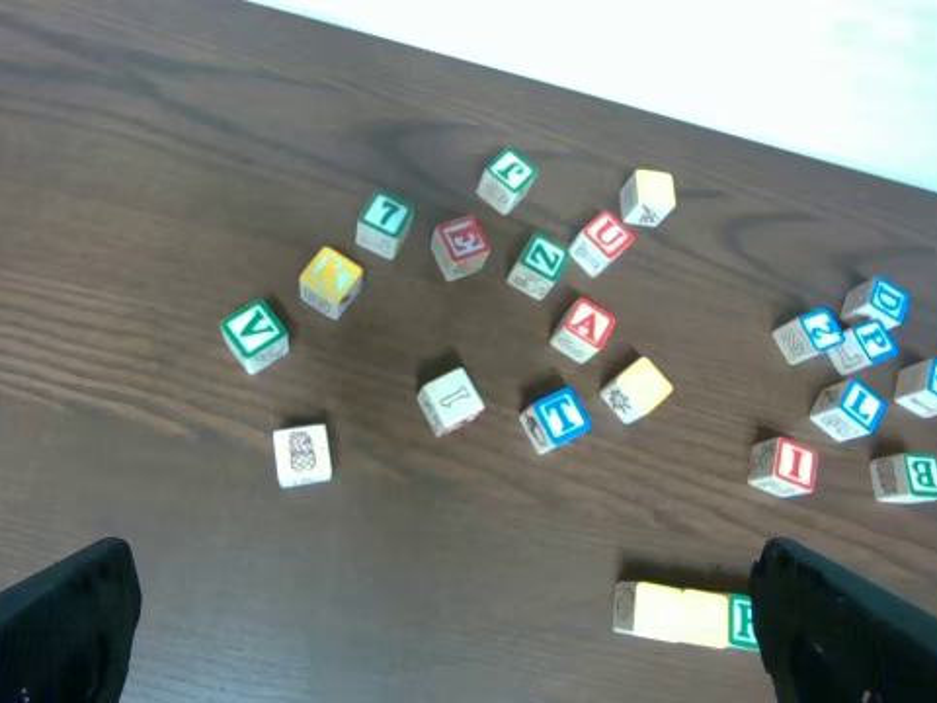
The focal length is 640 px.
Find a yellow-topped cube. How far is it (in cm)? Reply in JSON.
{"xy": [332, 274], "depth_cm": 41.0}
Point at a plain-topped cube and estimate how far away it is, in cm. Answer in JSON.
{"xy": [449, 401], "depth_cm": 39.5}
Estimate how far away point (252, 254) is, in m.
0.437
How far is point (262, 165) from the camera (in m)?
0.463
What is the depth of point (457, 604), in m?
0.385
